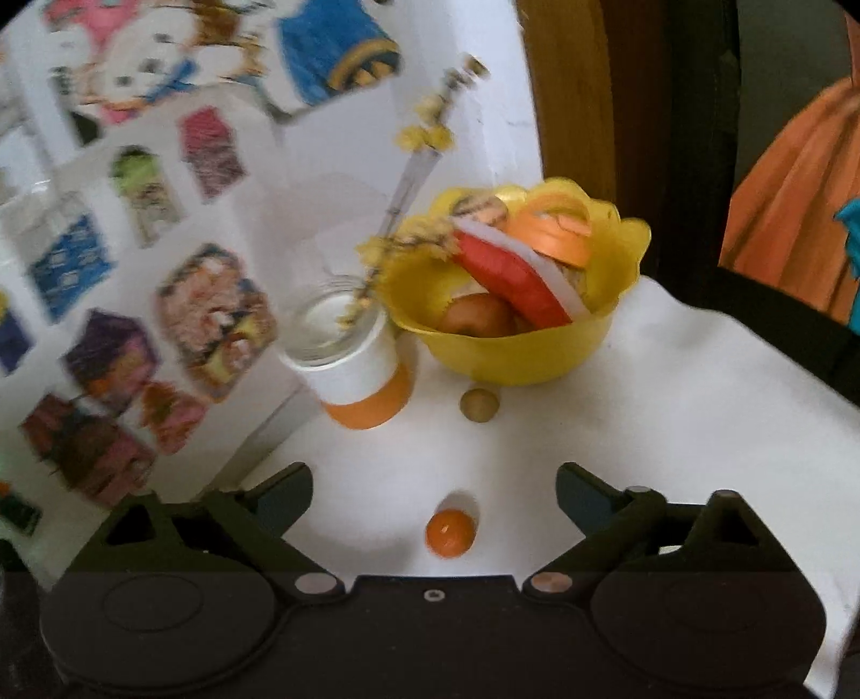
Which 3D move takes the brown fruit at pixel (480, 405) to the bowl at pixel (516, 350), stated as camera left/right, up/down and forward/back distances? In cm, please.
right 1.7, up 3.8, back 5.5

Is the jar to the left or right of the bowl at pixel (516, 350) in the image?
left

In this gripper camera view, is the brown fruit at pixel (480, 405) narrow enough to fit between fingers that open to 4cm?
Yes

